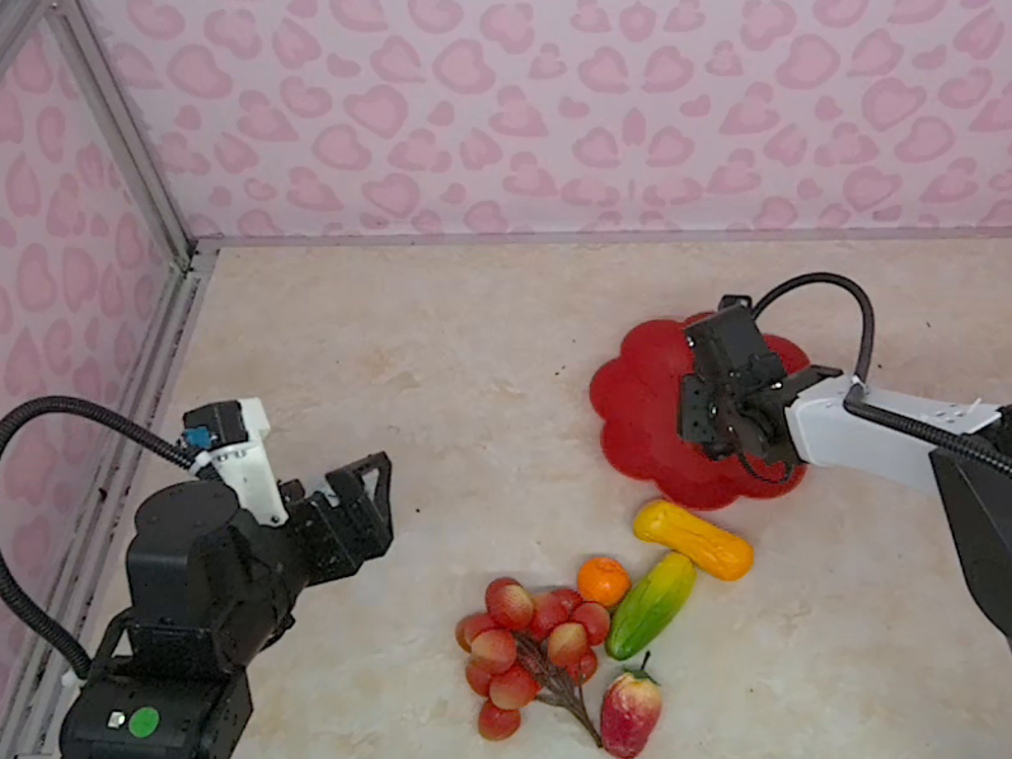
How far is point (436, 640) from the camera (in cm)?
89.9
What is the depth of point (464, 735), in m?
0.844
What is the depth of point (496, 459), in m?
1.029
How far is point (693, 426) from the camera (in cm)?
94.7
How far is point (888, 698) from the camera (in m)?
0.865
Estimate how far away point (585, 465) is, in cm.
102.4
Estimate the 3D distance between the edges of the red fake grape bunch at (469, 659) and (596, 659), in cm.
11.5
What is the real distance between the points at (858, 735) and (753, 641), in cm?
12.0
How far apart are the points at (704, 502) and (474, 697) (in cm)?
28.3
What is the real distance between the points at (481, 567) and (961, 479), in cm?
52.7
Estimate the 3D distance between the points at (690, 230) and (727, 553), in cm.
48.9
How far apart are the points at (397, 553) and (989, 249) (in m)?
0.828
